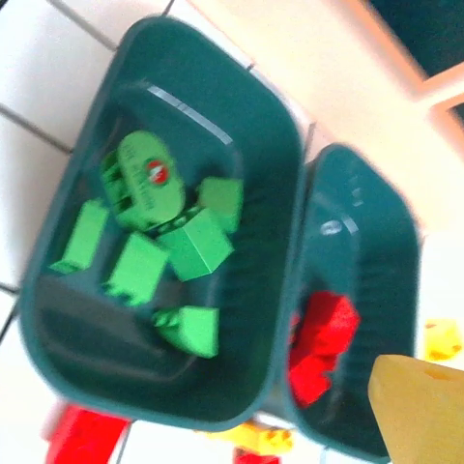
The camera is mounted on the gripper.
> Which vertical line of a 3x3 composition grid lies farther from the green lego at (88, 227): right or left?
right
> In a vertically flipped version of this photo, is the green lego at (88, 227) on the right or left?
left
